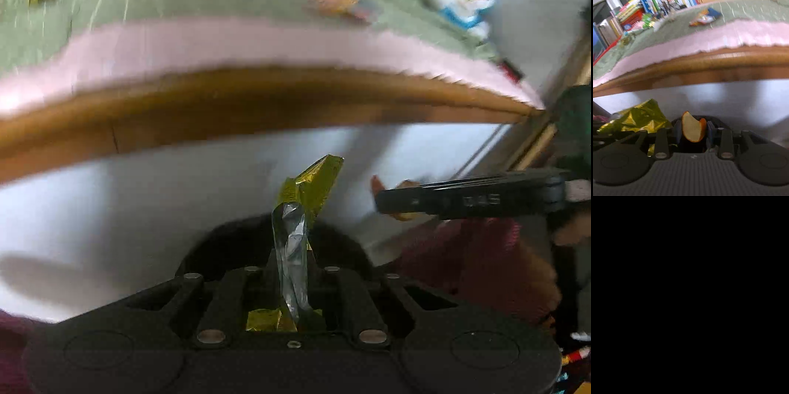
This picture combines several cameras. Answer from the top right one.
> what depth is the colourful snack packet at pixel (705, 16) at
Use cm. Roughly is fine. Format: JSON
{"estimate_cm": 17}
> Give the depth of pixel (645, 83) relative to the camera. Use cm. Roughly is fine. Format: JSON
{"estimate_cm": 22}
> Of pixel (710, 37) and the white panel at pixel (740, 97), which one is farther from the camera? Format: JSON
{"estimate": "white panel at pixel (740, 97)"}
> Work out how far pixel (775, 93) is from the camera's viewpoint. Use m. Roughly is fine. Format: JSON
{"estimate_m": 0.19}
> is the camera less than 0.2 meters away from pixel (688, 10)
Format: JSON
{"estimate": false}
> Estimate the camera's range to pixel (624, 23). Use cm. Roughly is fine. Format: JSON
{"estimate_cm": 58}
